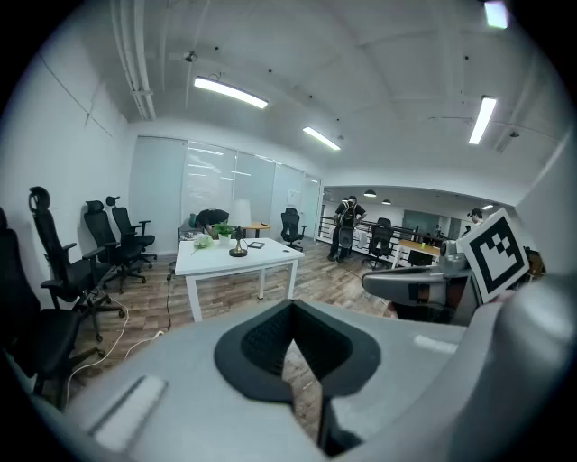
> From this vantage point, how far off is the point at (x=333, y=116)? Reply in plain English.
The estimated depth of the point at (x=333, y=116) from the camera is 266.1 cm.
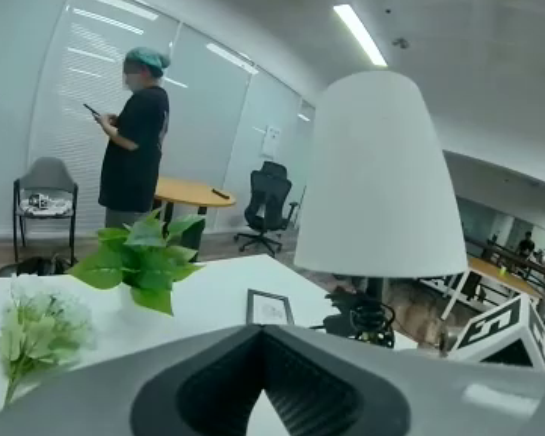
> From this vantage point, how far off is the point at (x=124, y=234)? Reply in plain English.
The estimated depth of the point at (x=124, y=234) from the camera is 31.7 cm.
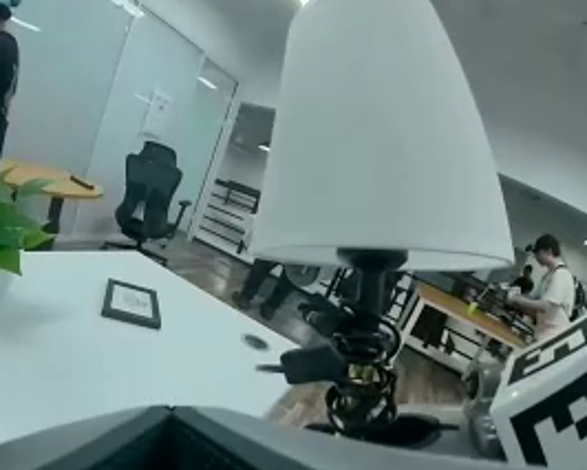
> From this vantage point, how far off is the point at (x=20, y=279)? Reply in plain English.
The estimated depth of the point at (x=20, y=279) from the camera is 44.5 cm.
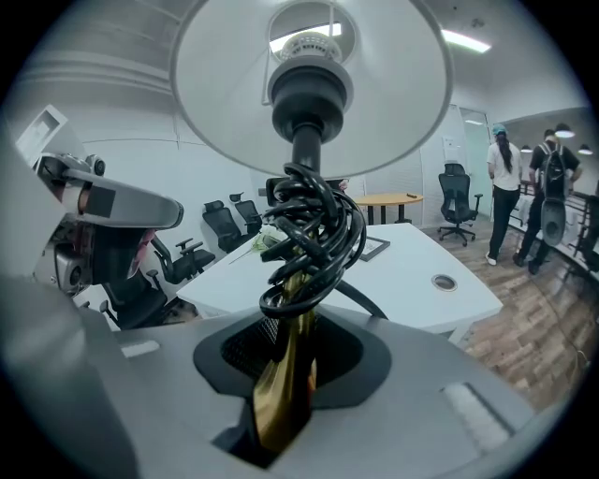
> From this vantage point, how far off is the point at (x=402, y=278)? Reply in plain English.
The estimated depth of the point at (x=402, y=278) from the camera is 29.3 cm.
